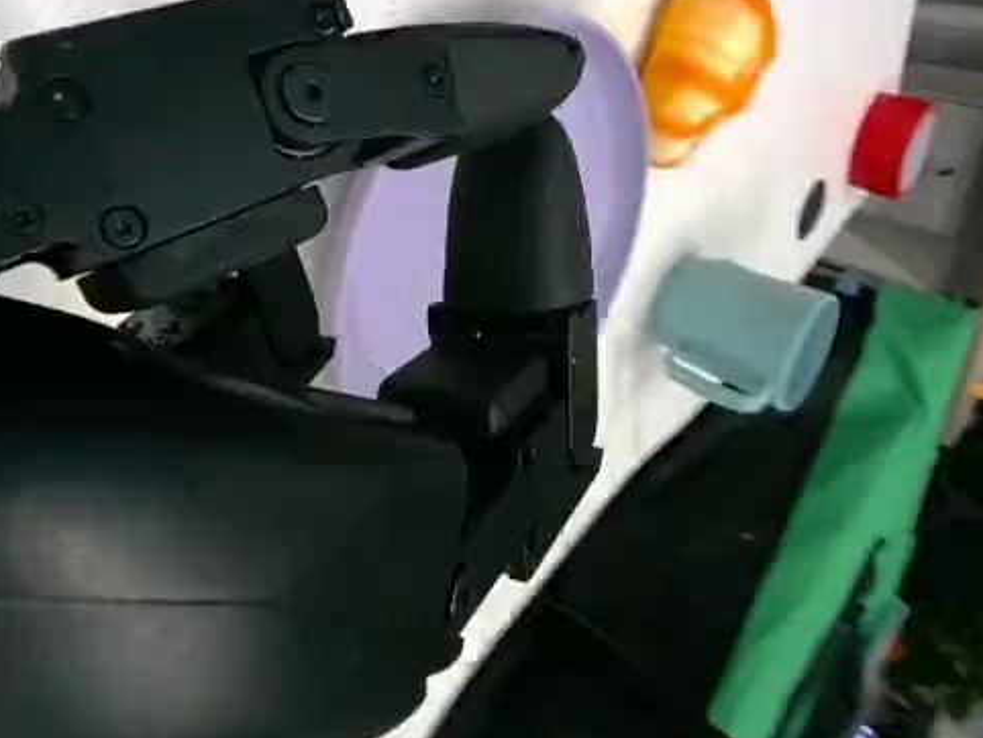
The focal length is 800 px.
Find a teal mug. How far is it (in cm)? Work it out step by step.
Location: (747, 339)
Endpoints: (653, 311), (822, 365)
Apparent span = √((822 − 653)² + (365 − 311)²) = 177 px
True span ≈ 11.2 cm
Depth = focal length × true span ÷ apparent span = 800 × 11.2 ÷ 177 = 50.6 cm
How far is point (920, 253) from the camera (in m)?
1.946
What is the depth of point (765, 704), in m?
0.824
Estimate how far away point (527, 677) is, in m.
0.803
